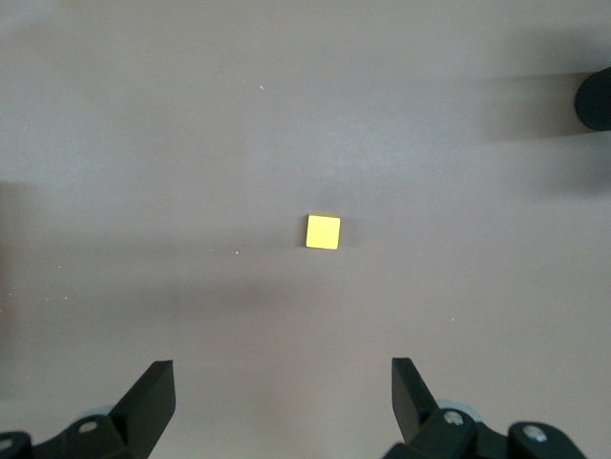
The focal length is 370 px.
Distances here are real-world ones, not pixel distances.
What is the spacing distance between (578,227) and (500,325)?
210mm

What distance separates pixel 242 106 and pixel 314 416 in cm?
55.3

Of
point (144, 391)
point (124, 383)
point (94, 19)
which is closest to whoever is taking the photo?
point (144, 391)

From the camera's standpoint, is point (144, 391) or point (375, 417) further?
point (375, 417)

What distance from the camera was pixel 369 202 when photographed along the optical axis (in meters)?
0.616

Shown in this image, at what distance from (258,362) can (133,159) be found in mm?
408

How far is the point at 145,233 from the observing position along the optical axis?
0.626m

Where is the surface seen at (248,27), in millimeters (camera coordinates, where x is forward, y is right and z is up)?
(584, -94, 324)

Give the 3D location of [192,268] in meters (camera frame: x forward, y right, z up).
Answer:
(0.632, -0.198, -0.064)

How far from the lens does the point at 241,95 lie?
1.959 feet

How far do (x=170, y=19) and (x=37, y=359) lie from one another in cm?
62.8

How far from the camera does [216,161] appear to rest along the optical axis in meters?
0.611

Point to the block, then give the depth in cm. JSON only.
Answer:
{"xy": [324, 232], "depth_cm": 57.6}

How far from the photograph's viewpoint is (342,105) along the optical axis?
1.960 feet

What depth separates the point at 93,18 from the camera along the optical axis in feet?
1.917

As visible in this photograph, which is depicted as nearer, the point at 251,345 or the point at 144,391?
the point at 144,391

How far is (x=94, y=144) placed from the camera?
609 millimetres

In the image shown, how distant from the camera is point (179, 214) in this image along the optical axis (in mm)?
622
